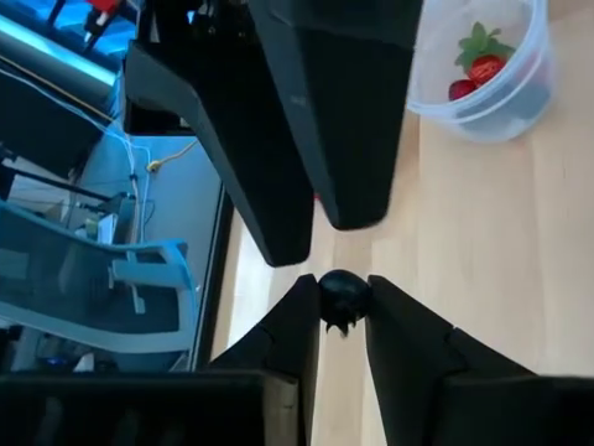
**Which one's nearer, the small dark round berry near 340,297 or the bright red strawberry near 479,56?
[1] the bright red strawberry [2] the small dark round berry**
[2]

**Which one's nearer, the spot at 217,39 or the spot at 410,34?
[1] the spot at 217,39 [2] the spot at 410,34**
[2]

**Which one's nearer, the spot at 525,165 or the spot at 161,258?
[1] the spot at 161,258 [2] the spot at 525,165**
[2]

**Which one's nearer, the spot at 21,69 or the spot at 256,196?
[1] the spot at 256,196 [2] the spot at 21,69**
[1]

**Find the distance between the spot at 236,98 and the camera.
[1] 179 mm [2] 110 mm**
[2]

